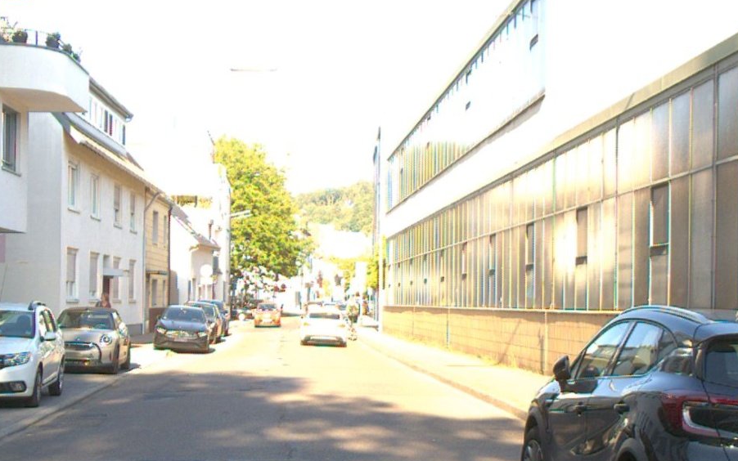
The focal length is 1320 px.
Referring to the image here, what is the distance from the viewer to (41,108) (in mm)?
34595

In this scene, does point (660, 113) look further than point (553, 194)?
No

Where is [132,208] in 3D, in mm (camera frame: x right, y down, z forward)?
(-9672, -875, 53516)

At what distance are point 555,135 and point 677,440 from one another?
2138cm

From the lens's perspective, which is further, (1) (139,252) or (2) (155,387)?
(1) (139,252)

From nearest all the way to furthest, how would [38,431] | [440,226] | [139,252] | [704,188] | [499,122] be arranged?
[38,431] < [704,188] < [499,122] < [440,226] < [139,252]

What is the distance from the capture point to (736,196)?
1763cm

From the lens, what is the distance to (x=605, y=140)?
950 inches

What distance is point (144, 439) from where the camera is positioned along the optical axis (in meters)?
15.2

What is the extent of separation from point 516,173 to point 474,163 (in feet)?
22.4

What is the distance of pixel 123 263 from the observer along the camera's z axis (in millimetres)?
51392

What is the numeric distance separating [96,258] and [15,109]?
43.1 ft

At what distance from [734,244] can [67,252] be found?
26600 millimetres

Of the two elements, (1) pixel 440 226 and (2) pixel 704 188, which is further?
(1) pixel 440 226

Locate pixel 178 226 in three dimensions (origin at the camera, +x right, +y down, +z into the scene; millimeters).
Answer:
(-10759, -239, 74292)

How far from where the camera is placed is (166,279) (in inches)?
2543

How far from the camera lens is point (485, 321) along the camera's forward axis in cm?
3610

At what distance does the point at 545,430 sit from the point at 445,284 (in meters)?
34.7

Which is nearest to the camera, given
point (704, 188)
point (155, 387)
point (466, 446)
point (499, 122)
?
point (466, 446)

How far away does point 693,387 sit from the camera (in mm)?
7337

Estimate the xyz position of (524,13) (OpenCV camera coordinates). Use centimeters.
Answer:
(370, -497, 3223)

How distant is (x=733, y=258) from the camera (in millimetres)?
17830

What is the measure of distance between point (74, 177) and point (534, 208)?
18.4 meters
